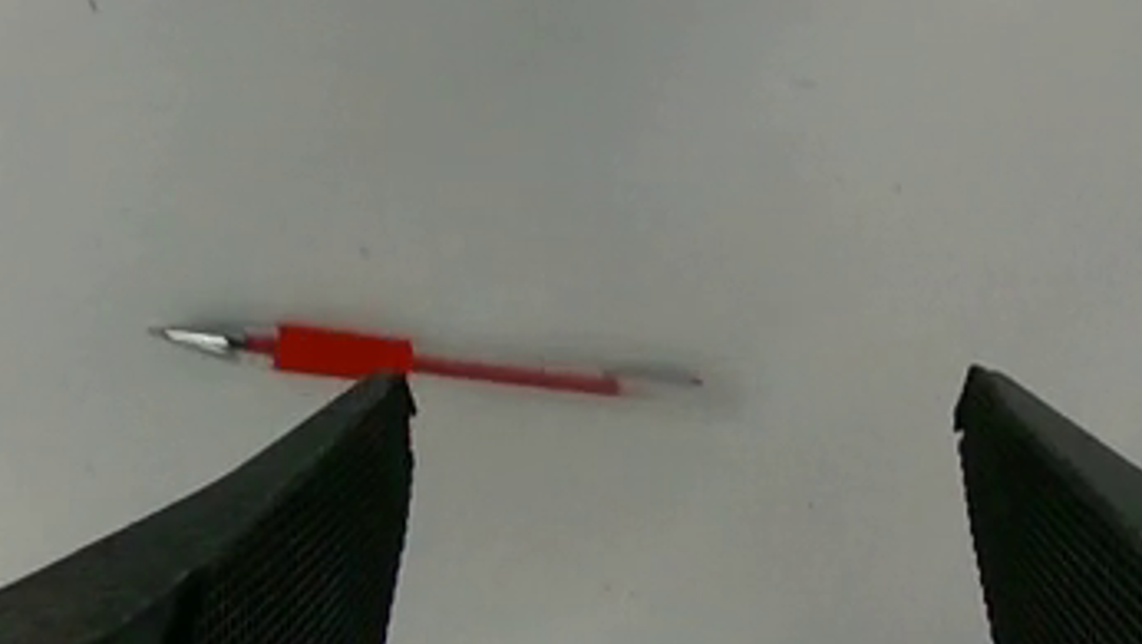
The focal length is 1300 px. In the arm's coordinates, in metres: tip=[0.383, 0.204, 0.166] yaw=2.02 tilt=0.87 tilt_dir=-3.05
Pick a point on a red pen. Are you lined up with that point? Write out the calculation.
Red pen: pixel (341, 351)
Going straight down, the gripper lands at: (422, 288)
Gap right in the image ~ -0.019 m
Gap up in the image ~ -0.013 m
Image right, in the arm's axes = (cos(yaw), sin(yaw)) = (cos(2.02), sin(2.02)) = (-0.434, 0.901)
Image up, in the arm's axes = (-sin(yaw), cos(yaw)) = (-0.901, -0.434)
Move = gap right * image right + gap up * image up = -0.019 * (-0.434, 0.901) + (-0.013) * (-0.901, -0.434) = (0.020, -0.011) m
New position = tip + move = (0.383, 0.204) + (0.020, -0.011) = (0.403, 0.193) m
Length of the move = sqrt(0.020**2 + (-0.011)**2) = 0.023 m
Lined up (within 0.02 m)? 0.023 >= 0.02, so no
